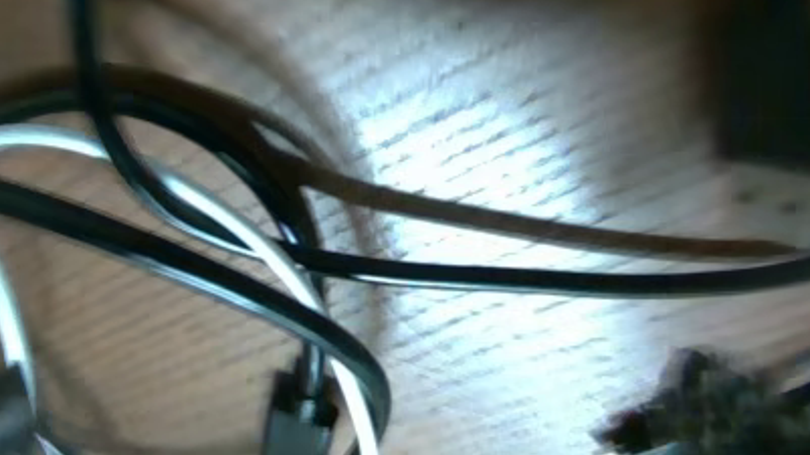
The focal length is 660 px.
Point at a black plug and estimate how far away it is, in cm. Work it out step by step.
Pixel: (295, 427)
Edges: (265, 426), (330, 442)
Span in pixels = √((330 - 265)² + (442 - 426)²) = 67 px
True span ≈ 1.4 cm
Distance from the camera = focal length × true span / span in pixels = 660 × 1.4 / 67 = 13.8 cm
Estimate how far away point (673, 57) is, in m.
0.093
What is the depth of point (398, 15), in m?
0.094
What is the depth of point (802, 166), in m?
0.101
